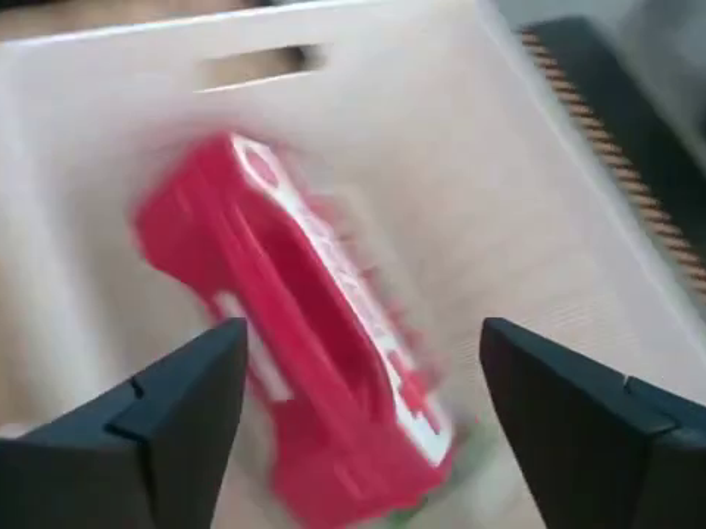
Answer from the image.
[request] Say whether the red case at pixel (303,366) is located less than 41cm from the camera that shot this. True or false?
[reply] True
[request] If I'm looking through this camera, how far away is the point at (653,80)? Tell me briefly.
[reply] Roughly 226.5cm.
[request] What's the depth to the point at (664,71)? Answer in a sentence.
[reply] It's about 231.4cm away.
